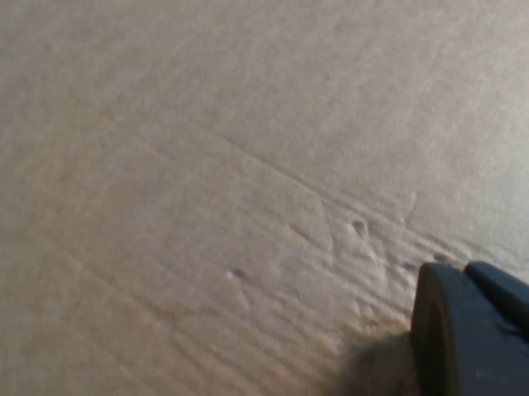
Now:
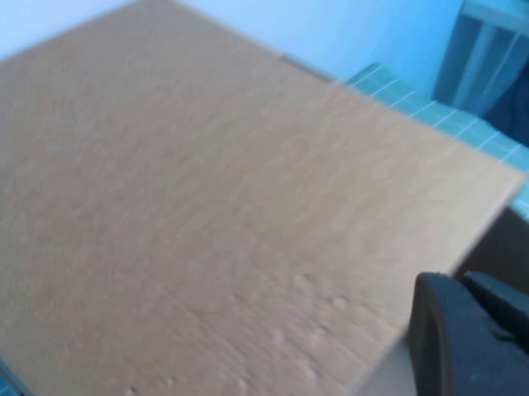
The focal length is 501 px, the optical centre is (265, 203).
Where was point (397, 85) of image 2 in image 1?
out of view
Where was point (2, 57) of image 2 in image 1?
out of view
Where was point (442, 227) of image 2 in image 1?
out of view
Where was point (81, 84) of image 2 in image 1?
out of view
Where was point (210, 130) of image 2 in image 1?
out of view
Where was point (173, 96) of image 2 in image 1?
out of view
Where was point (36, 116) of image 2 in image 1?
out of view
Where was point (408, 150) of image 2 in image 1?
out of view
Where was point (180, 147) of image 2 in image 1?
out of view
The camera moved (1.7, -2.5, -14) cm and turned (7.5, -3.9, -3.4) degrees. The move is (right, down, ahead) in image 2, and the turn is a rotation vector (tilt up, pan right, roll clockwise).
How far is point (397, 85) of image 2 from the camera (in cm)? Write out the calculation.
Match in image 1: out of view, so can't triangulate
Depth ≈ 89.7 cm
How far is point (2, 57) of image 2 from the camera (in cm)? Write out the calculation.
Match in image 1: out of view, so can't triangulate
Depth ≈ 42.7 cm
